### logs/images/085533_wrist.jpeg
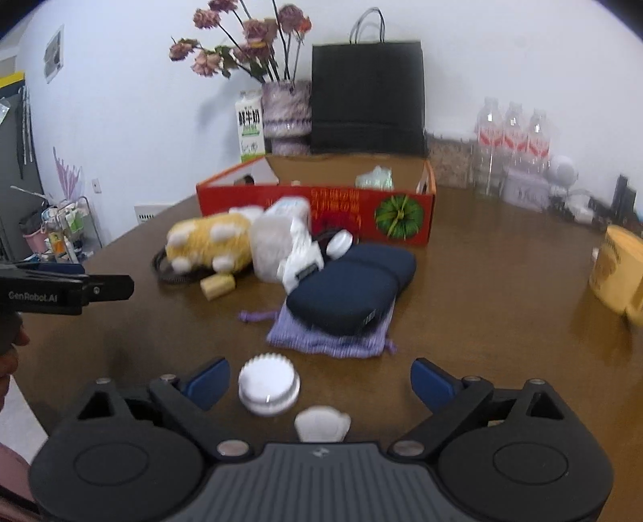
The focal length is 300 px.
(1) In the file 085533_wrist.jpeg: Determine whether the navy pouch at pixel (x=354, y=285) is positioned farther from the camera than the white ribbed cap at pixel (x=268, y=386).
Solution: yes
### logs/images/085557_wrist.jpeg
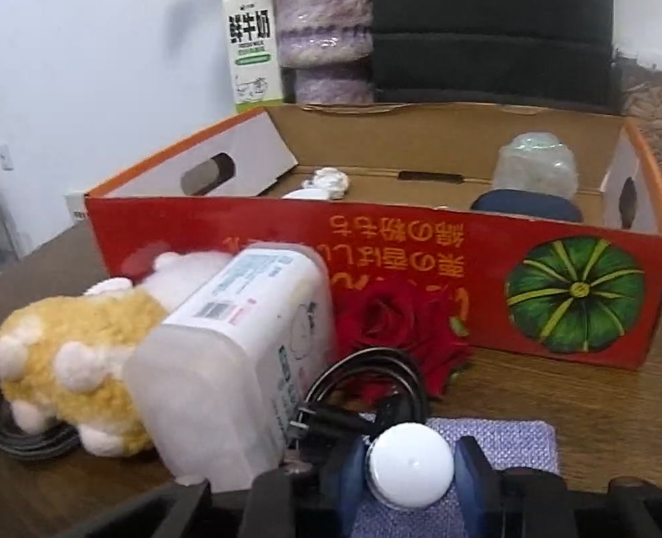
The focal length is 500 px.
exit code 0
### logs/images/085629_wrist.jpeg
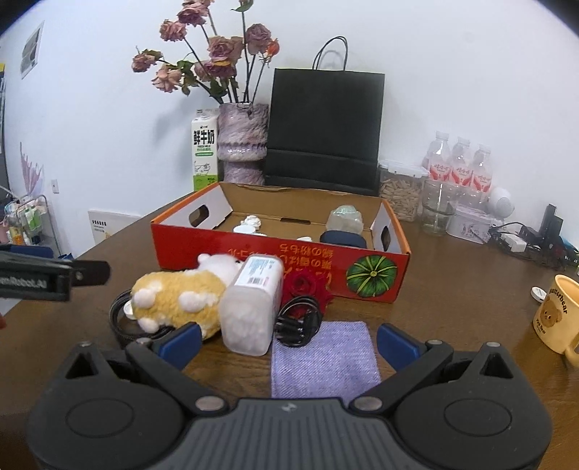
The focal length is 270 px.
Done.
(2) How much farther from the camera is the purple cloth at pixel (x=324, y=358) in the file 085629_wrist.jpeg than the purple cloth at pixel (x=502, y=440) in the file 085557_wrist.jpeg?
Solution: 6.7 cm
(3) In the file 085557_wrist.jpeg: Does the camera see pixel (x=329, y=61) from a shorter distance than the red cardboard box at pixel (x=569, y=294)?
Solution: no
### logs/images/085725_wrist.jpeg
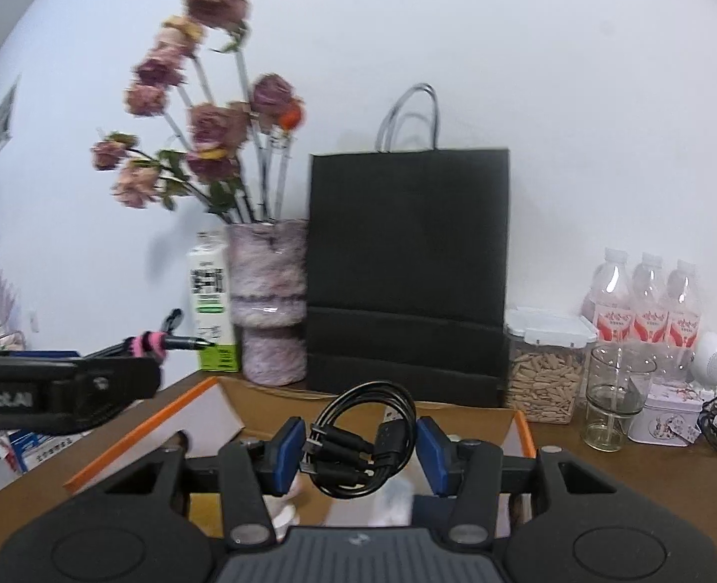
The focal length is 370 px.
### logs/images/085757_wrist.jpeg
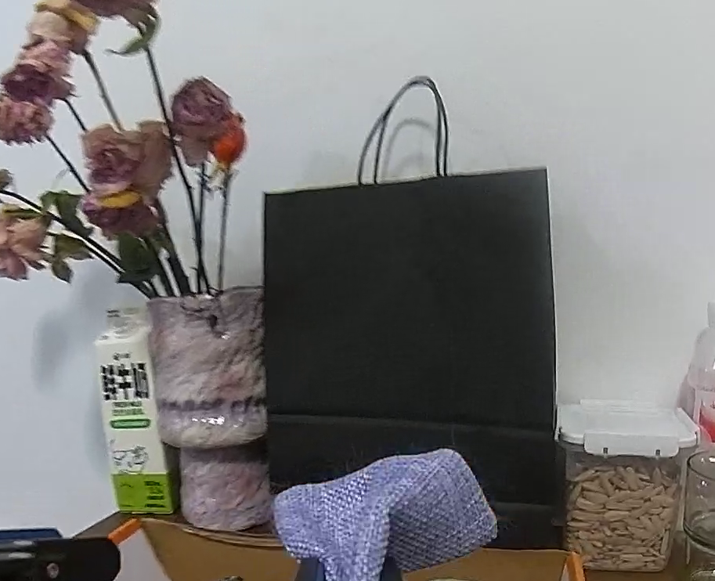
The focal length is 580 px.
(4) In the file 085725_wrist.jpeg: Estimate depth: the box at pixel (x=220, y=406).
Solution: 38.4 cm
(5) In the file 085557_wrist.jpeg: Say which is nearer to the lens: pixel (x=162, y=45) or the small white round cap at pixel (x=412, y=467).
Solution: the small white round cap at pixel (x=412, y=467)
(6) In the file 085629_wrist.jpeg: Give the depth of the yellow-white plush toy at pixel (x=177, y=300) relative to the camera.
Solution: 21.9 cm
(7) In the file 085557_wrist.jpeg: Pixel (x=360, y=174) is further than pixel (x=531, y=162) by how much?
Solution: 14.0 cm
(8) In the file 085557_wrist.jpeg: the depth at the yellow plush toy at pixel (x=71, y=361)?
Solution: 15.9 cm
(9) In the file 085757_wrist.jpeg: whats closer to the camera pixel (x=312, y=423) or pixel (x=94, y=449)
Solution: pixel (x=312, y=423)
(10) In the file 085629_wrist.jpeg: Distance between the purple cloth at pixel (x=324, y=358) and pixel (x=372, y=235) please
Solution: 30.6 cm
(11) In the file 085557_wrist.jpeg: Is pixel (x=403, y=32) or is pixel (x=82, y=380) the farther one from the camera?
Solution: pixel (x=403, y=32)
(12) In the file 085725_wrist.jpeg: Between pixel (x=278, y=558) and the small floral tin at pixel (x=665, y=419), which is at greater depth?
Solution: the small floral tin at pixel (x=665, y=419)
